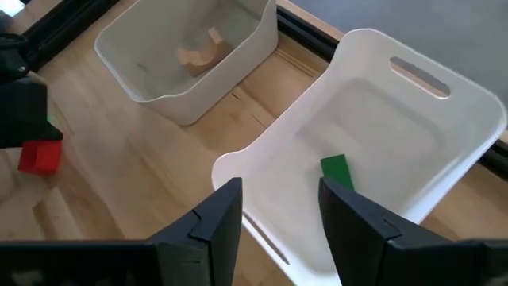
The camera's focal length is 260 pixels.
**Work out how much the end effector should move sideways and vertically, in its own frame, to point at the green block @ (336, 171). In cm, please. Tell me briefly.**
The gripper should go 6.5 cm right and 5.9 cm down.

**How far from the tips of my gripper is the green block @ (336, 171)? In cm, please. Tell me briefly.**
Something like 15.9 cm.

